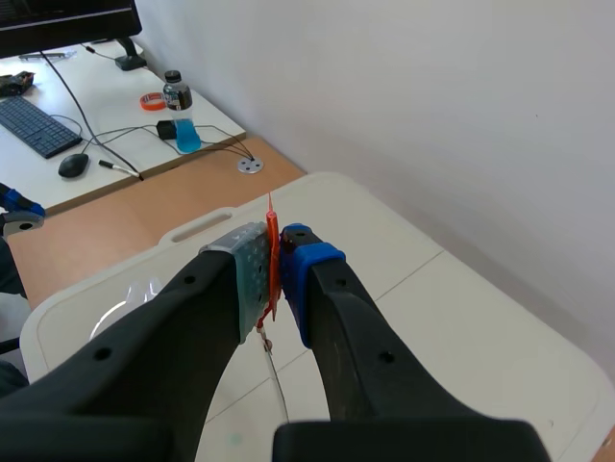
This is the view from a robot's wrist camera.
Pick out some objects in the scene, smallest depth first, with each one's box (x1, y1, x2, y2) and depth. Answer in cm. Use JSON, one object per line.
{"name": "plastic bottle", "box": [163, 70, 201, 153], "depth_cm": 98.1}
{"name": "black computer mouse", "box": [58, 153, 89, 178], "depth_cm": 101.0}
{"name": "black power adapter", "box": [157, 120, 177, 140], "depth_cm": 110.9}
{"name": "black keyboard", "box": [0, 97, 83, 159], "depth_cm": 113.4}
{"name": "orange tape roll", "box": [140, 92, 166, 111], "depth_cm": 127.8}

